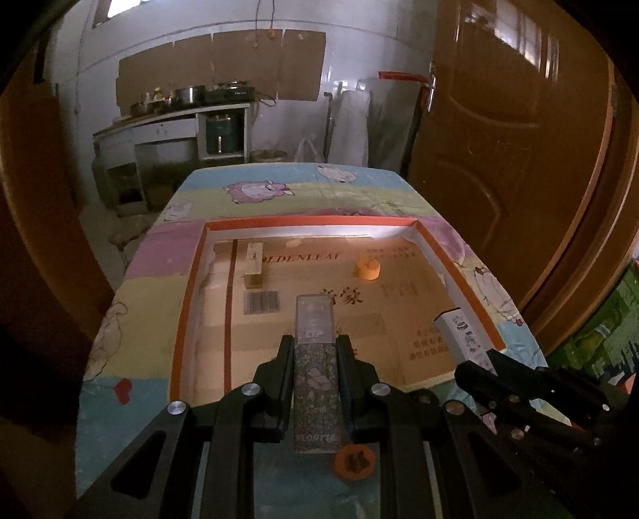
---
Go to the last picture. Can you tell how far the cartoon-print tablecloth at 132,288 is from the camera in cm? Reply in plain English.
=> Measured from the camera, the cartoon-print tablecloth at 132,288 is 23.2 centimetres away.
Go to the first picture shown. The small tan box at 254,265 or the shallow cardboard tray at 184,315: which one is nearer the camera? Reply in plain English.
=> Comparing how far the small tan box at 254,265 and the shallow cardboard tray at 184,315 are from the camera, the nearer is the shallow cardboard tray.
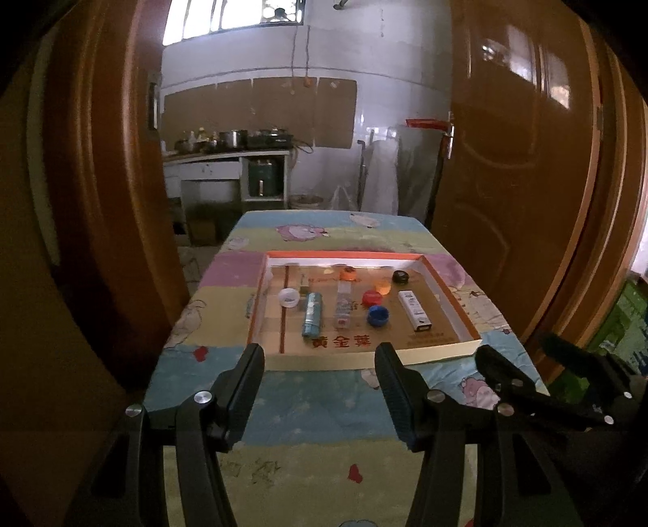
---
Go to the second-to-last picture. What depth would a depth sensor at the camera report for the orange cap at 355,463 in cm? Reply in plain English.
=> Along the camera's viewing axis, the orange cap at 355,463 is 13.4 centimetres out.
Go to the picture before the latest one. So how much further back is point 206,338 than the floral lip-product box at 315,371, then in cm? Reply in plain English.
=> The range offset of point 206,338 beyond the floral lip-product box at 315,371 is 10.1 centimetres.
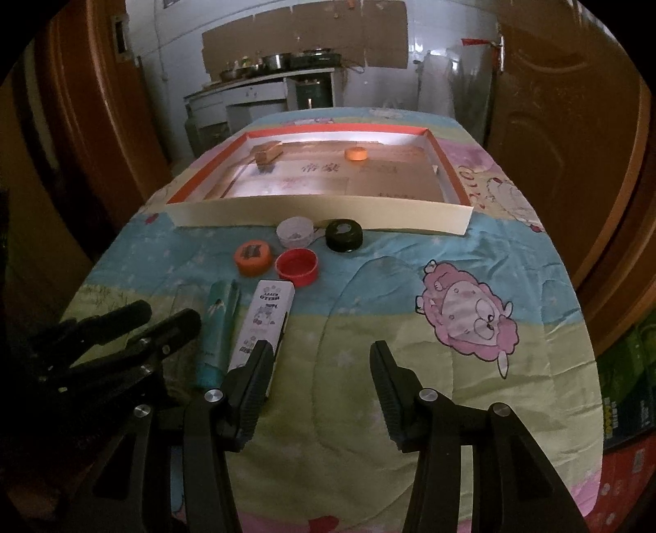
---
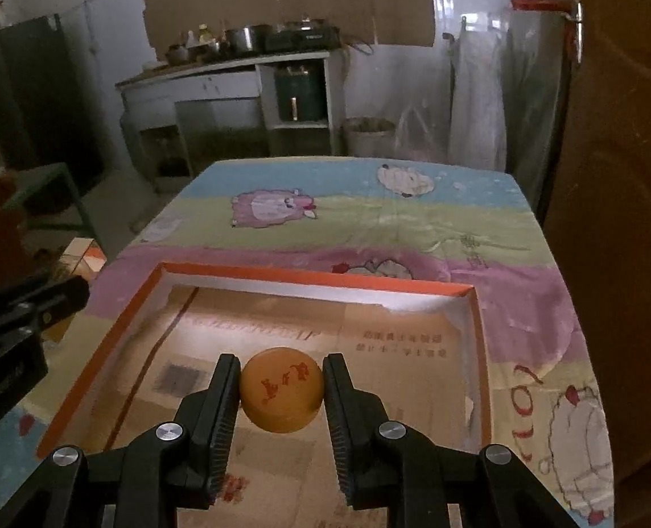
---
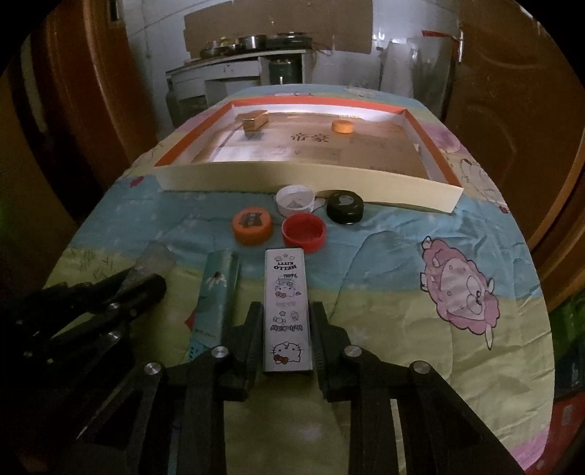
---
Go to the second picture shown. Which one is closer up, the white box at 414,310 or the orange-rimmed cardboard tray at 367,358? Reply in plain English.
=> Between the white box at 414,310 and the orange-rimmed cardboard tray at 367,358, the one closer to the camera is the orange-rimmed cardboard tray.
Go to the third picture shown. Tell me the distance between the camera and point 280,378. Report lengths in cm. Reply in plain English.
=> The depth at point 280,378 is 13.6 centimetres.
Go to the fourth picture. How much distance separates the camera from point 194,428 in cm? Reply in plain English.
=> Point 194,428 sits 7.5 centimetres from the camera.
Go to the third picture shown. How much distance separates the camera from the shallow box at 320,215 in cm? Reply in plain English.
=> The shallow box at 320,215 is at a depth of 20.9 centimetres.
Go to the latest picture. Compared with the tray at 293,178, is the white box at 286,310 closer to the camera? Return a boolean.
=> true
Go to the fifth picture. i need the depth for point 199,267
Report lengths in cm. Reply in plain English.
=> The camera sees point 199,267 at a depth of 15.5 centimetres.
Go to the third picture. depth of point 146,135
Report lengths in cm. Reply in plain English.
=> The estimated depth of point 146,135 from the camera is 28.1 centimetres.
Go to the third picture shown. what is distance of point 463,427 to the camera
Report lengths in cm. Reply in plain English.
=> The camera is separated from point 463,427 by 6.1 centimetres.
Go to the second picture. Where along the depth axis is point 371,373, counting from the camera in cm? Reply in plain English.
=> The distance from the camera to point 371,373 comes out to 27.5 centimetres.
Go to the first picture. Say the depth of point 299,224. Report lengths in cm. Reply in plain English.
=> The z-distance from the camera to point 299,224 is 31.4 centimetres.
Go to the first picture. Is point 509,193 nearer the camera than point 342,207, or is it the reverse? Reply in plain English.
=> Measured from the camera, the closer of point 509,193 and point 342,207 is point 342,207.
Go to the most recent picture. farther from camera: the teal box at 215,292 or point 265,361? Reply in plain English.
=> Between point 265,361 and the teal box at 215,292, the one that lies farther from the camera is the teal box at 215,292.
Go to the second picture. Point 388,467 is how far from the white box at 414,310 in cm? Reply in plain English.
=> From the white box at 414,310 to point 388,467 it is 22.6 centimetres.
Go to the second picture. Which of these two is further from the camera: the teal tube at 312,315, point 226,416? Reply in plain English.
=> Given the teal tube at 312,315 and point 226,416, the farther one from the lens is the teal tube at 312,315.
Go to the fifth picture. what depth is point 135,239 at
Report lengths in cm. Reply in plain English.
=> From the lens, point 135,239 is about 17.6 centimetres away.
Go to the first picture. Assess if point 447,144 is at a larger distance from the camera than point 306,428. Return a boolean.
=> true
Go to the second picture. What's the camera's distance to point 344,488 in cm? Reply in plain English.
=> The distance from the camera to point 344,488 comes out to 16.5 centimetres.
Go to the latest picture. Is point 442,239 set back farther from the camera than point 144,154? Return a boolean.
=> false
